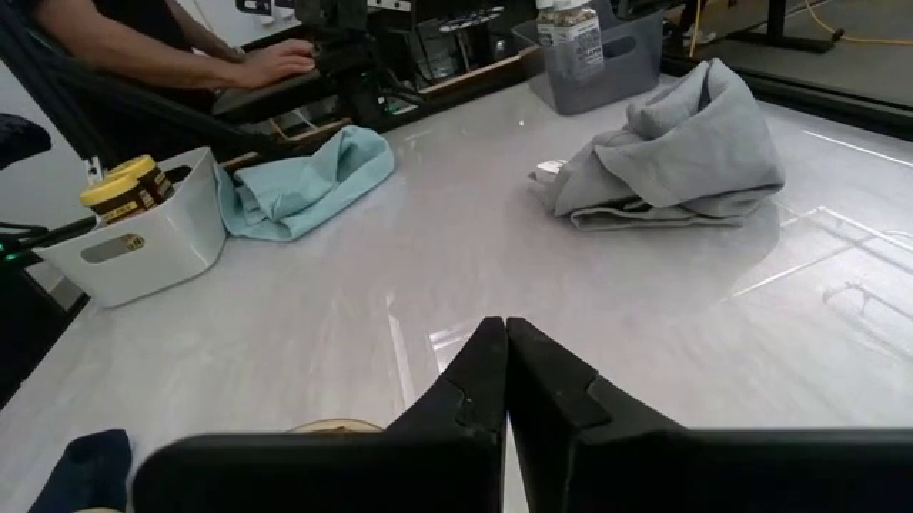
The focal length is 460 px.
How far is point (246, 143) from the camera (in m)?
0.67
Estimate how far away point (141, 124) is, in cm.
69.8
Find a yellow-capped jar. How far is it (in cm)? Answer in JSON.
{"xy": [140, 168], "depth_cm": 45.9}
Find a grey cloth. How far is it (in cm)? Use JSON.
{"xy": [679, 170], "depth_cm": 28.5}
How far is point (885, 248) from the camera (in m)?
0.26
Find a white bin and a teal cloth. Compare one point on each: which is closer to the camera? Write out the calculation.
White bin: at (179, 230), depth ~ 45.4 cm
Teal cloth: at (293, 191), depth ~ 51.2 cm
Comparison: 45.4 < 51.2
Closer: white bin
